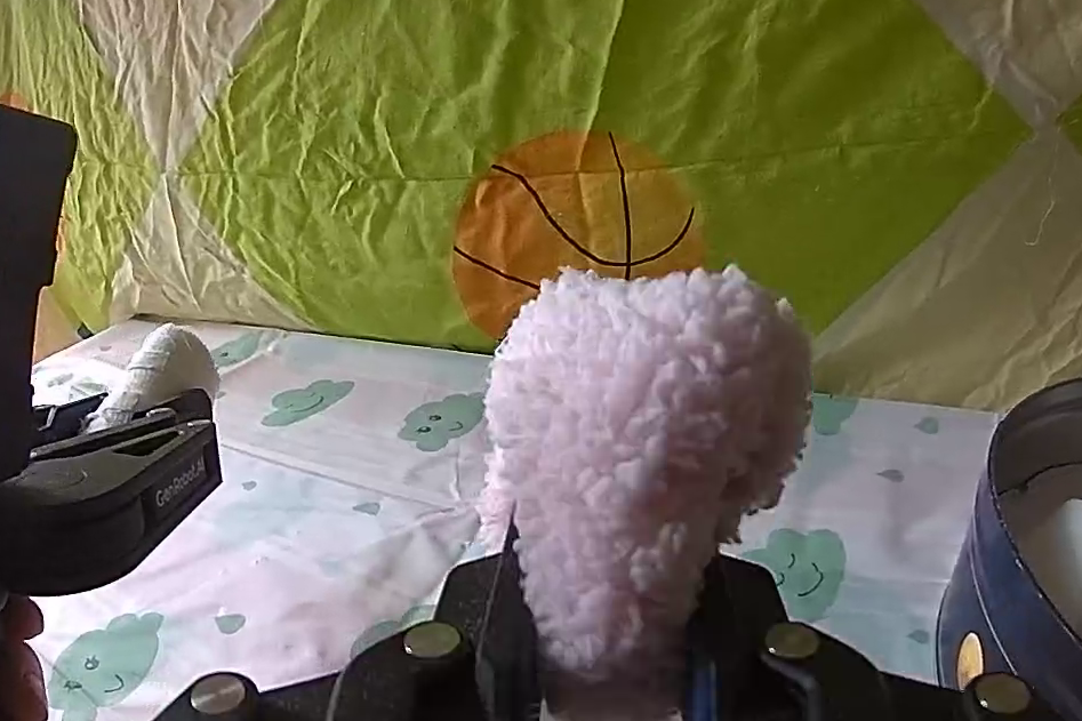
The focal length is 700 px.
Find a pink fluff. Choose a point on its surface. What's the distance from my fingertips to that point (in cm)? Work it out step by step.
Where the fingertips would meet: pixel (608, 517), depth ≈ 12.9 cm
Pink fluff: pixel (648, 411), depth ≈ 9.0 cm
Forward = object depth - fingertip depth = 9.0 - 12.9 = -3.9 cm
Right of the fingertips ≈ 0.5 cm
Down from the fingertips ≈ -2.5 cm
Total distance = sqrt(forward^2 + right^2 + down^2) = sqrt((-3.9)^2 + 0.5^2 + (-2.5)^2) = 4.7 cm
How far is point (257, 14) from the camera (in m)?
0.38
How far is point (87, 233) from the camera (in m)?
0.50
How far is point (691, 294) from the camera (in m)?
0.10
